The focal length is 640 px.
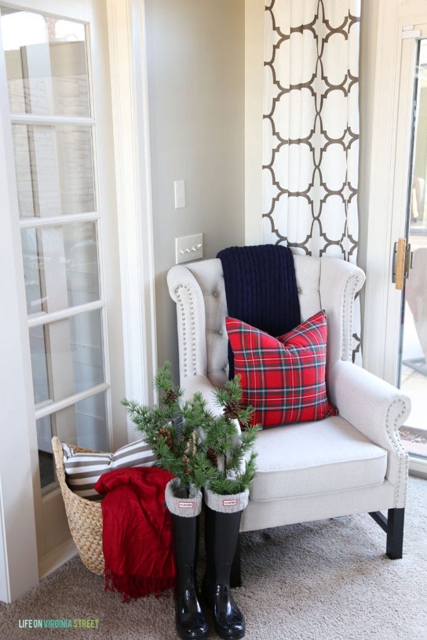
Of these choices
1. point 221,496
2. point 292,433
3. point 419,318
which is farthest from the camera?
point 419,318

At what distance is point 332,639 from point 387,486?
21.5 inches

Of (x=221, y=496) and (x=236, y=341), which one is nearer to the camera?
(x=221, y=496)

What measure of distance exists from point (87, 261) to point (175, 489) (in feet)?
2.96

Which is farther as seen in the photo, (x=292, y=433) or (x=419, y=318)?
(x=419, y=318)

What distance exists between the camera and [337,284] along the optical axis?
262 cm

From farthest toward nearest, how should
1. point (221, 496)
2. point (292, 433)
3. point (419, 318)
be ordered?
1. point (419, 318)
2. point (292, 433)
3. point (221, 496)

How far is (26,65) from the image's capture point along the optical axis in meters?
2.01

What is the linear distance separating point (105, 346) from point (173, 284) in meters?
0.36

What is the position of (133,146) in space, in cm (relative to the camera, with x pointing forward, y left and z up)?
(234, 29, 63)

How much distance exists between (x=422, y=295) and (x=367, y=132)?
0.74 meters

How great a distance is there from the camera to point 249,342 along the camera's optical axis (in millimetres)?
2373

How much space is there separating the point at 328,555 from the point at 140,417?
90 cm

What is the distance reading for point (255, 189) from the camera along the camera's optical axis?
3.04m

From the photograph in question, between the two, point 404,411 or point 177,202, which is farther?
point 177,202

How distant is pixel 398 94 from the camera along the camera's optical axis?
2.64 m

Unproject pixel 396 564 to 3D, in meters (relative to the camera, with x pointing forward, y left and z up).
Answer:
(2.31, -0.66, -0.88)

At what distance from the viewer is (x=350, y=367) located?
2535 millimetres

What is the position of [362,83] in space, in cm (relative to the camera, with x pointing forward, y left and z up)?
(273, -63, 101)

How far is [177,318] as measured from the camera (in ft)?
8.29

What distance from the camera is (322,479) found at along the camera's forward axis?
2.14 metres

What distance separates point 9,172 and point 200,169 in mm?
1010

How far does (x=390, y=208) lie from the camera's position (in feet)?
9.05
